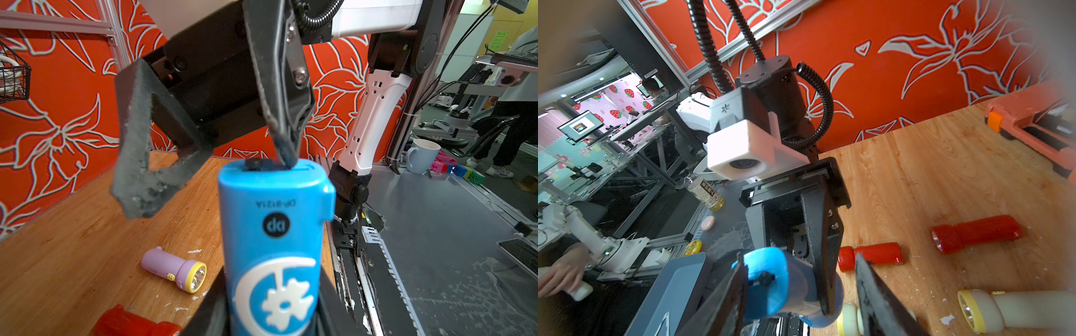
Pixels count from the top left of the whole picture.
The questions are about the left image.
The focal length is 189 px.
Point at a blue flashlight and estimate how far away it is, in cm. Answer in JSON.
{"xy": [273, 232], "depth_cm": 5.8}
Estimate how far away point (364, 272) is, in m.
0.381
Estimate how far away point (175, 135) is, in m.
0.123
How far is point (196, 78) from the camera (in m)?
0.117
